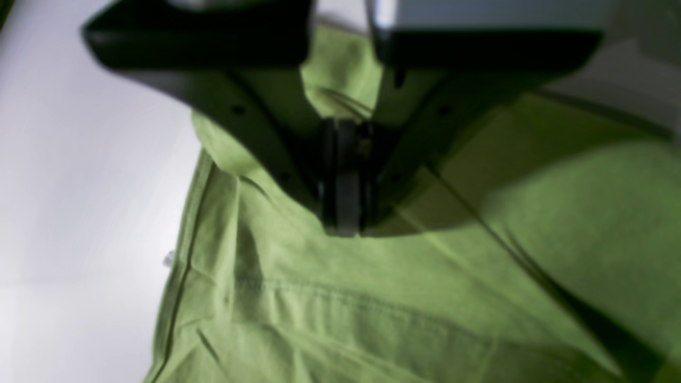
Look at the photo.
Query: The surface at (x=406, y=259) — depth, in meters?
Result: roughly 0.103 meters
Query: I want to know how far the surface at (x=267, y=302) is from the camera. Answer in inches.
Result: roughly 4.8 inches
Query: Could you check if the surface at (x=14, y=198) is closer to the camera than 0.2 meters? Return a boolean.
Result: false
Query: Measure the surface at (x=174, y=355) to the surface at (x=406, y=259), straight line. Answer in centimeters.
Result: roughly 13.3 centimeters
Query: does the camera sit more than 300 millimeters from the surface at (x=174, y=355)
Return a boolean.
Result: false
